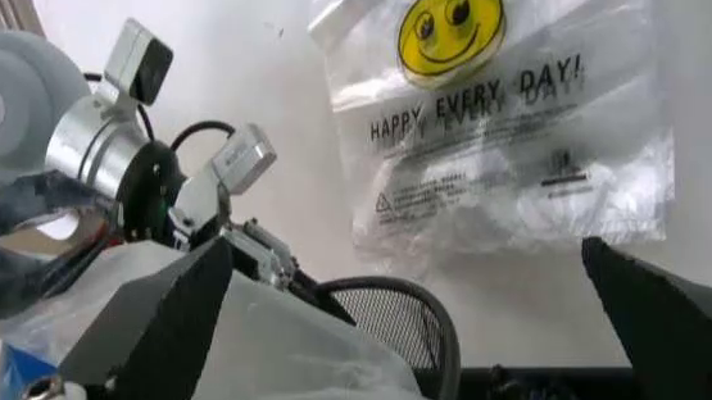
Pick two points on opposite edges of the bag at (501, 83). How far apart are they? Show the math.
Physical size ≈ 31.4 cm
Edges: (332, 98), (656, 71)
Apparent size = √((656 - 332)² + (98 - 71)²) = 325 px
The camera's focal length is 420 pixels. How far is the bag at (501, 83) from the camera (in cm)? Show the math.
Distance from the camera = focal length · physical size / apparent size = 420 · 31.4 / 325 = 40.6 cm
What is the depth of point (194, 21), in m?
0.61
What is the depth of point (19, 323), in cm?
14.0
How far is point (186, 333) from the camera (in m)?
0.09
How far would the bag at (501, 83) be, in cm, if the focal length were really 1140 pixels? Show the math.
Distance from the camera = focal length · physical size / apparent size = 1140 · 31.4 / 325 = 110.1 cm
